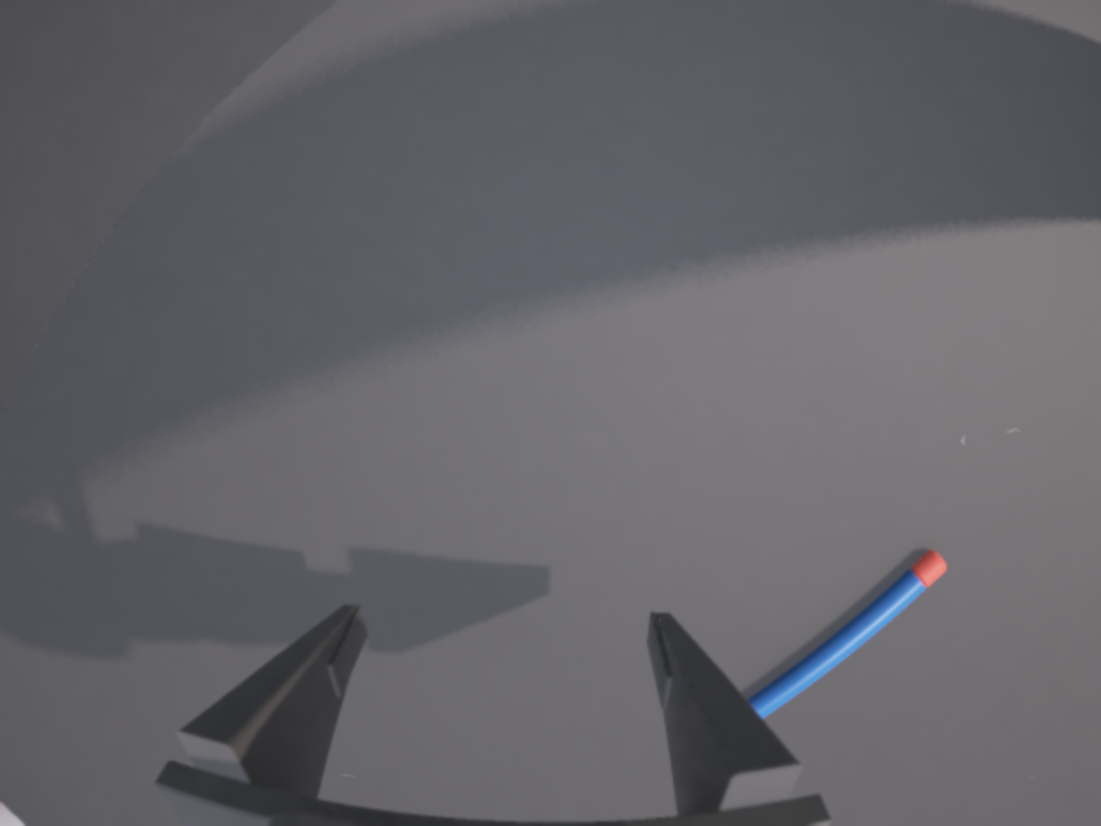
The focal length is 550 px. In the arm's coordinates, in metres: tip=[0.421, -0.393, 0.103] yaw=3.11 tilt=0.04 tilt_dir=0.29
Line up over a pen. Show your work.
Pen: at (850, 635)
Where the gripper would land: (515, 559)
Offset right in the image ~ 0.103 m
Offset up in the image ~ -0.026 m
Image right, in the arm's axes = (cos(yaw), sin(yaw)) = (cos(3.11), sin(3.11)) = (-1.000, 0.032)
Image up, in the arm's axes = (-sin(yaw), cos(yaw)) = (-0.032, -1.000)
Move = offset right * image right + offset up * image up = 0.103 * (-1.000, 0.032) + (-0.026) * (-0.032, -1.000) = (-0.102, 0.029) m
New position = tip + move = (0.421, -0.393) + (-0.102, 0.029) = (0.319, -0.364) m
Length of the move = sqrt((-0.102)**2 + 0.029**2) = 0.106 m
Lined up to begin with (within 0.02 m)? 0.106 >= 0.02, so no
